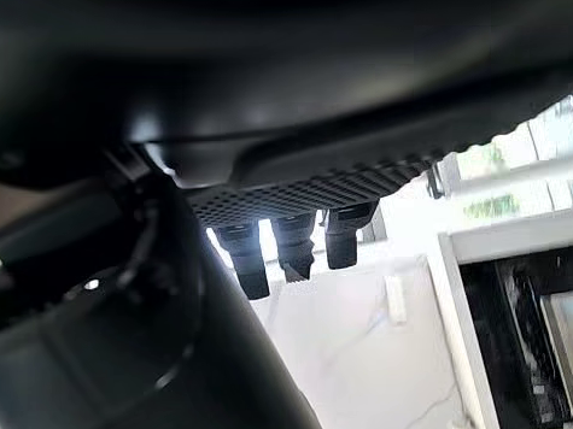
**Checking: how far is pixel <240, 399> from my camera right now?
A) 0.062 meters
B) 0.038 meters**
A

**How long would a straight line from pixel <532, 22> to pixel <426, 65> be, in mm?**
15 millimeters

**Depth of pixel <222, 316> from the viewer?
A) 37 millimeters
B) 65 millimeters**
B

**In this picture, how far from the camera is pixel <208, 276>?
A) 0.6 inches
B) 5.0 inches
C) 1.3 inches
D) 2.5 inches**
D

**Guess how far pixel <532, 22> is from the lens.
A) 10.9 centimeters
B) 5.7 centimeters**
B

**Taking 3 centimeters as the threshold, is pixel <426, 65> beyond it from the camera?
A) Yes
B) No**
A

